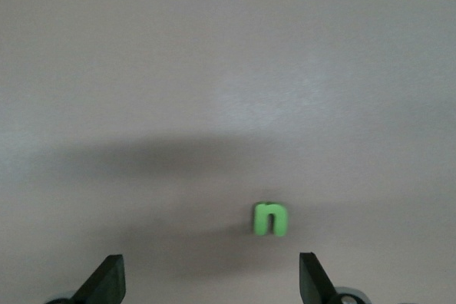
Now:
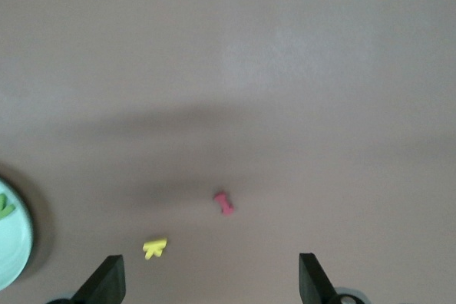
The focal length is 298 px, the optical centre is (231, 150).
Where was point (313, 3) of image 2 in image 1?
[373, 6]
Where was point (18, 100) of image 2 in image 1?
out of view
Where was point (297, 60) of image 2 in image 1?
[347, 98]
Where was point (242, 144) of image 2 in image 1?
[253, 242]
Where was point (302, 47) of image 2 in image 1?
[356, 77]
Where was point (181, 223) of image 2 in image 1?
out of view
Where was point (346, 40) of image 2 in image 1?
[429, 67]
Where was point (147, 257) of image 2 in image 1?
out of view
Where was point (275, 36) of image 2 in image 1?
[309, 59]
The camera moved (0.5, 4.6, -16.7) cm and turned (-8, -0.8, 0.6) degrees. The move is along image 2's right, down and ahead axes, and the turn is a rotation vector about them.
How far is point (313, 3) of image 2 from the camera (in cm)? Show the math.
Same point in image 1: (373, 6)
Lens distortion: small
Corrected for the turn = (373, 6) rotated by (8, 0.8, -0.6) degrees = (388, -52)
Parallax in x = 388 - 313 = 75 px
Pixels from centre = 388 - 231 = 157 px
Depth = (focal length · move right - pixels from centre · move ahead) / parallax = (298 · 0.5 - 157 · (-16.7)) / 75 = (149 - (-2621.9)) / 75 = 2770.9 / 75 = 36.9 cm
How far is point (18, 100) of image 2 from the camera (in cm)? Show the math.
Same point in image 1: out of view, so can't triangulate
Depth by eye ≈ 39.5 cm
